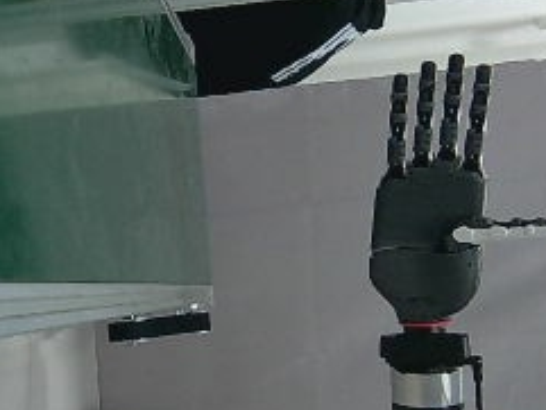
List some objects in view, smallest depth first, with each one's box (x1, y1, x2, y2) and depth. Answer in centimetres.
- black plastic part: [462, 66, 492, 172], 102.3 cm
- black plastic part: [381, 331, 471, 374], 102.8 cm
- black plastic part: [369, 168, 485, 324], 103.5 cm
- black plastic part: [435, 54, 464, 168], 103.8 cm
- black plastic part: [387, 75, 408, 177], 104.7 cm

